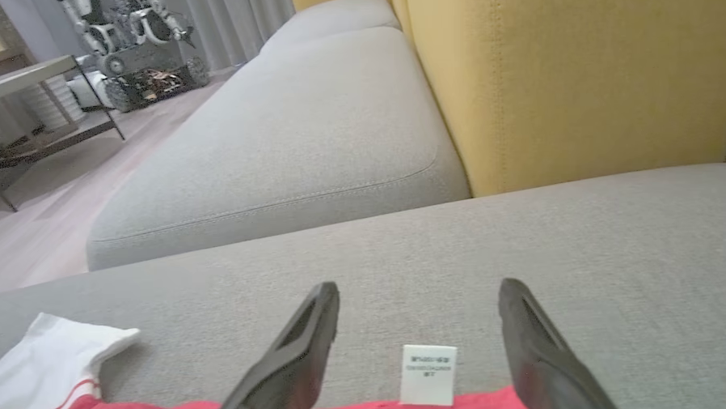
the small white label span across ... 2.8 centimetres
the small white label depth estimate ... 20.5 centimetres
